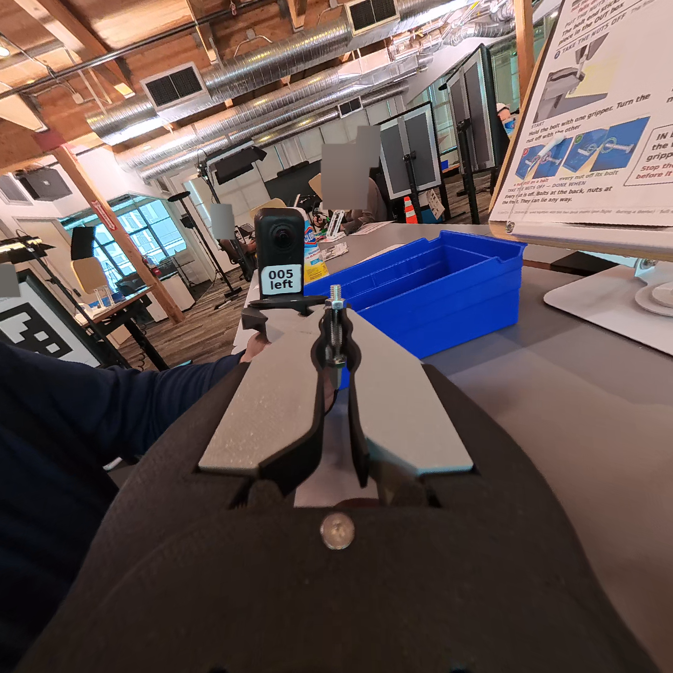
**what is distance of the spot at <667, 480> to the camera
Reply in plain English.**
7.0 in or so.

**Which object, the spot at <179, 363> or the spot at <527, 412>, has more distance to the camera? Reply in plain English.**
Looks like the spot at <179, 363>.

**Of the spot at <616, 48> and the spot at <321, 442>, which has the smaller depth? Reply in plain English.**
The nearer one is the spot at <321, 442>.

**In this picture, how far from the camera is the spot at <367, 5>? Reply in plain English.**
About 138.3 in.

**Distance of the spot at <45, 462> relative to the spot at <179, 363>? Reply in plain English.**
Approximately 128.6 in.

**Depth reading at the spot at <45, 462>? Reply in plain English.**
I'd estimate 11.1 in.

